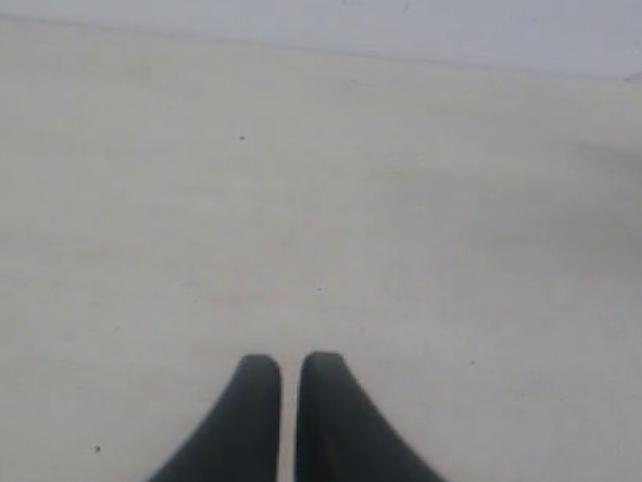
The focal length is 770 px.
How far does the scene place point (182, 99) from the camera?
56.7 cm

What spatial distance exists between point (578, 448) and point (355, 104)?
1.102ft

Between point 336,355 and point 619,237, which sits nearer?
point 336,355

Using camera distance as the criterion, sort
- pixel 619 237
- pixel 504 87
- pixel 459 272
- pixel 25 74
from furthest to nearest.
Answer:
pixel 504 87, pixel 25 74, pixel 619 237, pixel 459 272

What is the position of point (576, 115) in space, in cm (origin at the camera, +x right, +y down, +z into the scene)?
(20.8, -10.3, 63.9)

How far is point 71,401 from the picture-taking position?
324 mm

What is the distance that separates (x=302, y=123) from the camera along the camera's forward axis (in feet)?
1.845

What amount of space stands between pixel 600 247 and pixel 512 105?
194 millimetres

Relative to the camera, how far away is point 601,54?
2.342 ft

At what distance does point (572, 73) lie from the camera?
28.39 inches

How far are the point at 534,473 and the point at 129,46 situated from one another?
470 mm

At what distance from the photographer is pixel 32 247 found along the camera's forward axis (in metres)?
0.404

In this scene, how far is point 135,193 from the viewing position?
457mm

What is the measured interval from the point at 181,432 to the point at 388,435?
0.806ft

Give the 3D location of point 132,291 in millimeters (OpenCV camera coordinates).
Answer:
(-95, 25, 387)

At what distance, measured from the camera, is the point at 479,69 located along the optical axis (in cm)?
69.4

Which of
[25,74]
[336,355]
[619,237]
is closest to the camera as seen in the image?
[336,355]

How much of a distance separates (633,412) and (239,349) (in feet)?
0.610

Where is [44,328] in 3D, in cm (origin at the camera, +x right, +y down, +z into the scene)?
(-12.8, 4.1, 35.7)

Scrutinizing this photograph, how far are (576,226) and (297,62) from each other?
10.99 inches

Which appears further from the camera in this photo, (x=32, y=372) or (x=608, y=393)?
(x=608, y=393)

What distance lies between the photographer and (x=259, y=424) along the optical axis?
3.60 inches

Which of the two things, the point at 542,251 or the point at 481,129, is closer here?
the point at 542,251
